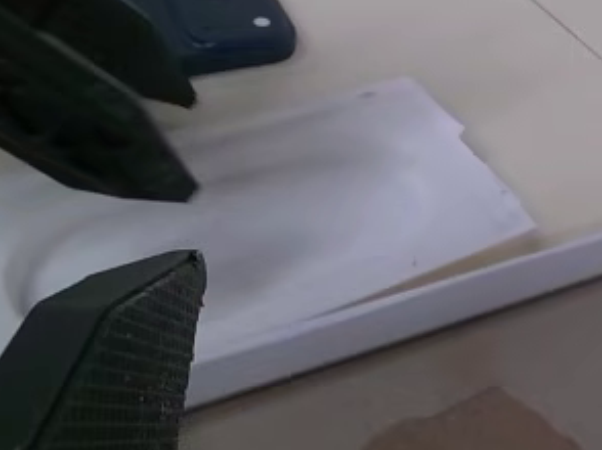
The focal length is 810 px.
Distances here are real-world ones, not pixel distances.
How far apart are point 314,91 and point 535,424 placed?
149 mm

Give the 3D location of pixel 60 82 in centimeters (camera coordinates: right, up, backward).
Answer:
(-5.2, 3.1, -18.4)

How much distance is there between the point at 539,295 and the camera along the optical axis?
238 mm

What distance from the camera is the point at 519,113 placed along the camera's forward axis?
29.8 centimetres

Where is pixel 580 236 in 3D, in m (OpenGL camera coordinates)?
(0.092, -0.004, -0.256)

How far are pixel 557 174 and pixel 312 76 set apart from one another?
3.90 inches

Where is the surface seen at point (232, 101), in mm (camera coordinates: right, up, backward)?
(-24, 44, -294)

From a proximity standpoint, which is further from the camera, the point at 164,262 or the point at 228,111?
the point at 228,111

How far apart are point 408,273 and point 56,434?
177mm

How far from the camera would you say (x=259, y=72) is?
0.31m

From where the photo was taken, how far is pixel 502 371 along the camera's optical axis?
0.22 meters

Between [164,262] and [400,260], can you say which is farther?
[400,260]

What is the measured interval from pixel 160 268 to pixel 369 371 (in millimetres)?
135

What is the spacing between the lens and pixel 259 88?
300mm

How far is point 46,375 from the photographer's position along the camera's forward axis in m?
0.07

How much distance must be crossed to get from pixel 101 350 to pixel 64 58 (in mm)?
125

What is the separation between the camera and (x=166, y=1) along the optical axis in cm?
31.2

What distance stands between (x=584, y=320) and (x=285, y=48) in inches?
5.99

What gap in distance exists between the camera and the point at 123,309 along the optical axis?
79 mm

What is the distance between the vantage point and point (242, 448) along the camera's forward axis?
0.20 meters
